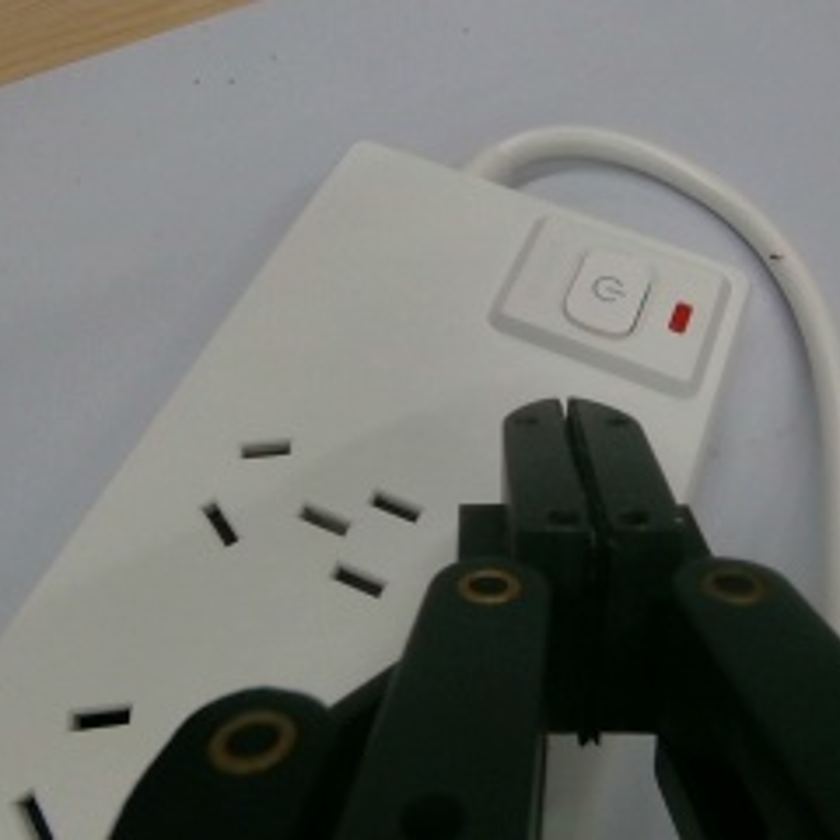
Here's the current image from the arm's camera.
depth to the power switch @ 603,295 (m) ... 0.137
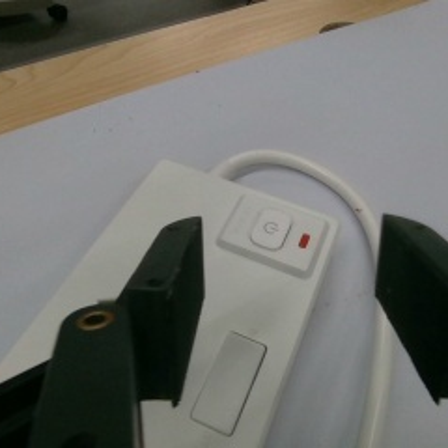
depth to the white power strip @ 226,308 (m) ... 0.141
